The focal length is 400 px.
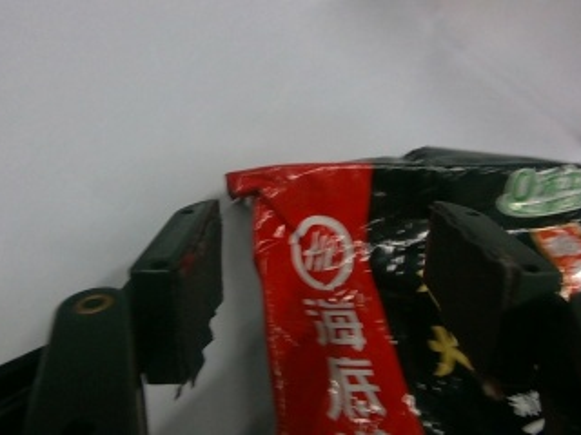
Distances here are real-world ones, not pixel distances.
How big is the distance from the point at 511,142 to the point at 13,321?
0.232 meters

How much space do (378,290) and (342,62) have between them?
0.448ft

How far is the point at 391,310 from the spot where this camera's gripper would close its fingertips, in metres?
0.036

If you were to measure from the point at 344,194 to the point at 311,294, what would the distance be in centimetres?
3.7

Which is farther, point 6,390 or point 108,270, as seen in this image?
point 108,270

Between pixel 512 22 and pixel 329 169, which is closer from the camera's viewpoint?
pixel 329 169

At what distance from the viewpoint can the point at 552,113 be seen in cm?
21.8

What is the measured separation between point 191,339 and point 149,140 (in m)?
0.118

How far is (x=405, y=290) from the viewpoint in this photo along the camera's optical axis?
134 millimetres

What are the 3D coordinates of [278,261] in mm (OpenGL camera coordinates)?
(-4, -14, -124)

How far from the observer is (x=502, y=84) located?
0.741 feet

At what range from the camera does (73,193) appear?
0.154 meters

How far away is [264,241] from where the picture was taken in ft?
0.411

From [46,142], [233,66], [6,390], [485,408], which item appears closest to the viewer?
[6,390]

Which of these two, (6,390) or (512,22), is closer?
(6,390)

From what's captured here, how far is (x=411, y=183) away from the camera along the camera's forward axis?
145mm

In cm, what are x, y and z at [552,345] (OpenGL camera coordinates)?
(4.6, -2.2, -6.8)

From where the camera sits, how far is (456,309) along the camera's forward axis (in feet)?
0.284

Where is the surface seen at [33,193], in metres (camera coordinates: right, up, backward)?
(-0.099, 0.009, -0.151)

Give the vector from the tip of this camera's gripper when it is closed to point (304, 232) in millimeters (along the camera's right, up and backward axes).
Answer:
(-5, 2, -18)

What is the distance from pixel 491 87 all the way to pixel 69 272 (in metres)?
0.229

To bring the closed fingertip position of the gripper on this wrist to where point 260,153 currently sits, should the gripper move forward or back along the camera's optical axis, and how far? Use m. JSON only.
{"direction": "forward", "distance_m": 0.063}

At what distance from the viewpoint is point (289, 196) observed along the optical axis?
131 millimetres

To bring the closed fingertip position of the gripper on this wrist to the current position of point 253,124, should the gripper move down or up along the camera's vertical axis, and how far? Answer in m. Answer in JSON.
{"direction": "up", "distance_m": 0.051}

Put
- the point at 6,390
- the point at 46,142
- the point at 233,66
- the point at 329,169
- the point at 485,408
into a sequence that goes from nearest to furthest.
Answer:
the point at 6,390
the point at 485,408
the point at 329,169
the point at 46,142
the point at 233,66

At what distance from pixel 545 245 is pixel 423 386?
0.078m

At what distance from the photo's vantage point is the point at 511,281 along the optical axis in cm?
7.0
